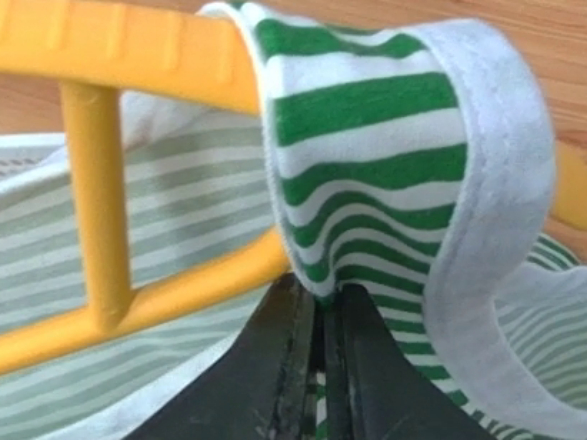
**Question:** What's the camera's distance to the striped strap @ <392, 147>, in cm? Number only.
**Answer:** 11.6

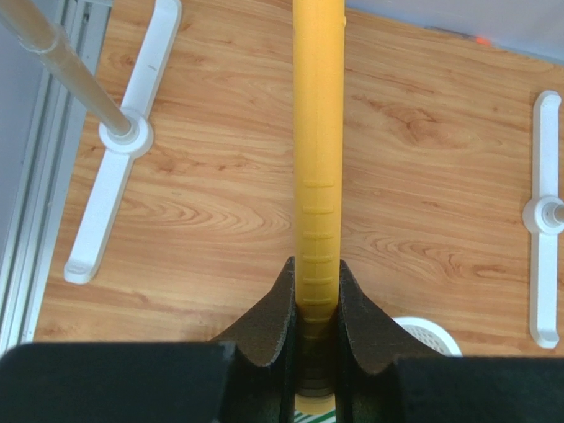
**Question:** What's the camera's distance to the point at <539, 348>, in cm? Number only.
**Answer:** 54.8

